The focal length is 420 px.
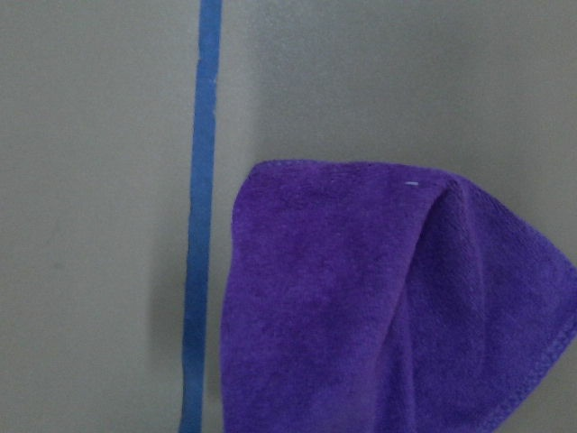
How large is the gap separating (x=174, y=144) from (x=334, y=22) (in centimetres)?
9.1

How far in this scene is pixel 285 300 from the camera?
167mm

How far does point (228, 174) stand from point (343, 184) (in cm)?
5.2

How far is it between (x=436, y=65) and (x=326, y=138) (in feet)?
0.194

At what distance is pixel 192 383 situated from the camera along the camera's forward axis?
0.598 feet

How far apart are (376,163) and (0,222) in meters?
0.168

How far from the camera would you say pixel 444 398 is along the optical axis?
0.172 meters

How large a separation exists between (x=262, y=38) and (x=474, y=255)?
13.1cm

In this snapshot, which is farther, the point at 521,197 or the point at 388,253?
the point at 521,197

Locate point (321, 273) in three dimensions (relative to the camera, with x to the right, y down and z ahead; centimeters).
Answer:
(1.3, 2.3, 16.6)

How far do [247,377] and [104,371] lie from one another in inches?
2.70

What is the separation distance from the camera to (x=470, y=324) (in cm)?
17.1

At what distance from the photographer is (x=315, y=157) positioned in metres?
0.186

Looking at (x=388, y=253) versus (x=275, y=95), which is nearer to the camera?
(x=388, y=253)

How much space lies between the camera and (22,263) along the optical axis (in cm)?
18.7

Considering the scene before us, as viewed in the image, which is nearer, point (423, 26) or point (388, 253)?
point (388, 253)

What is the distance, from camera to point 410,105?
0.610ft

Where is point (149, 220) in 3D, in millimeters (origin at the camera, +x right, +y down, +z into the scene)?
(-63, 2, 186)

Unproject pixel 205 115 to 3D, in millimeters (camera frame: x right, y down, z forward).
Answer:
(-38, -45, 188)

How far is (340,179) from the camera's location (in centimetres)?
17.1

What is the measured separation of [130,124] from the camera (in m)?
0.188
